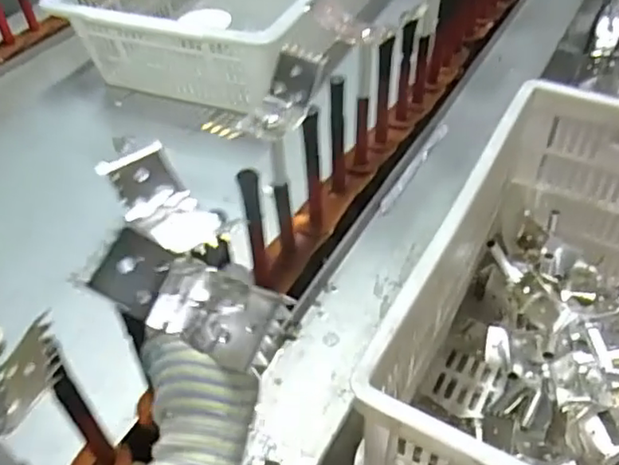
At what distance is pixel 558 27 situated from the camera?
3.032 ft

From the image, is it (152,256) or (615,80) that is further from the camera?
(615,80)

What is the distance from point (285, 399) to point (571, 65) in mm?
861

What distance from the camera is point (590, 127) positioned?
0.678 m

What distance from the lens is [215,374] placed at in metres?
0.350

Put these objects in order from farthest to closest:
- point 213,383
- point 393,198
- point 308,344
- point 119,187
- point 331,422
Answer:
point 393,198 → point 308,344 → point 331,422 → point 119,187 → point 213,383

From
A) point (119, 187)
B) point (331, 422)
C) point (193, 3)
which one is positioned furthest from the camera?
point (193, 3)

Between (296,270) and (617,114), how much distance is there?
388mm

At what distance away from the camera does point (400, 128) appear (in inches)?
29.77

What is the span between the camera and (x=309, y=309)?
1.962 feet

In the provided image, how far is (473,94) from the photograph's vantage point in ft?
2.641

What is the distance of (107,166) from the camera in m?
0.431

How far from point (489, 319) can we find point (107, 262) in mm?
524

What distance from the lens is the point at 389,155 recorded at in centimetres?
72.7

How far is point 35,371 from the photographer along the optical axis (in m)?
0.316

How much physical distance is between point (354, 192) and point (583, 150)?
10.79 inches

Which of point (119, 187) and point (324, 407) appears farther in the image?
point (324, 407)

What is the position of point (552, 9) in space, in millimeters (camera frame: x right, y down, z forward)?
(390, -357, 965)

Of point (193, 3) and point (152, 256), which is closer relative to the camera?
point (152, 256)

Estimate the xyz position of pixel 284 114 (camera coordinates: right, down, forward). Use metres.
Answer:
(-0.021, -0.100, 0.513)

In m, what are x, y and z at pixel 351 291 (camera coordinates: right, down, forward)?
(0.042, 0.059, 0.610)

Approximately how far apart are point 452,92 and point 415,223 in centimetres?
24.3

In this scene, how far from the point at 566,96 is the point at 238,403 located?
0.522 m
